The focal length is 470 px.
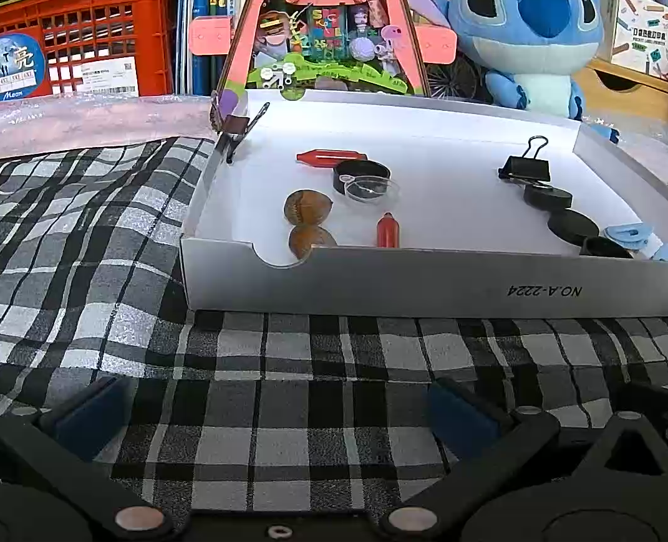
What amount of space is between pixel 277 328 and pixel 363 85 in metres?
0.26

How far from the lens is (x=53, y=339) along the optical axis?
6.32 inches

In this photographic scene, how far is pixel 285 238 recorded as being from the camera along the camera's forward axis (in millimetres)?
224

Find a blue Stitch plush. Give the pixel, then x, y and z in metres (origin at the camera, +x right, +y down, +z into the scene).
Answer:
(528,23), at (0.165, -0.200, 0.319)

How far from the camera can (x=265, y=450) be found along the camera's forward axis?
13.3 cm

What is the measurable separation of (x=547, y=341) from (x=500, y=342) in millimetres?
23

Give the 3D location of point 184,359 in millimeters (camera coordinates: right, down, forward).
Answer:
(-53, 32, 159)

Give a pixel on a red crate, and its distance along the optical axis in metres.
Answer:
[63,42], 0.378 metres

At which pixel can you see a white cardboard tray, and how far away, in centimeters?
[462,288], 17.9 centimeters

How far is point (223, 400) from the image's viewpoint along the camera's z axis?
5.77 inches

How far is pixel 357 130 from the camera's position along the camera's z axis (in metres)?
0.35

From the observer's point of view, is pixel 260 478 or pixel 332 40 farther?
pixel 332 40

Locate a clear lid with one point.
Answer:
(373,189)

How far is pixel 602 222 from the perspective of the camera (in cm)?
27.4

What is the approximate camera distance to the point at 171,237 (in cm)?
21.4

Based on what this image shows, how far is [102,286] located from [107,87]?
325 millimetres

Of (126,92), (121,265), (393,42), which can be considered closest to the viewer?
(121,265)

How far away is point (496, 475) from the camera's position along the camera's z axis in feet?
0.23

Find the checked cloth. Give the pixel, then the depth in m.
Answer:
(1, 266), 0.192 m

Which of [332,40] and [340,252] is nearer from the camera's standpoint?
[340,252]

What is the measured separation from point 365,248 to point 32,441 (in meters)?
0.12

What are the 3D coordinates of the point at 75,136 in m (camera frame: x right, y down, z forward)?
(-0.211, -0.113, 0.331)

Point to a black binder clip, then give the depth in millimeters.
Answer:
(524, 166), 298 millimeters
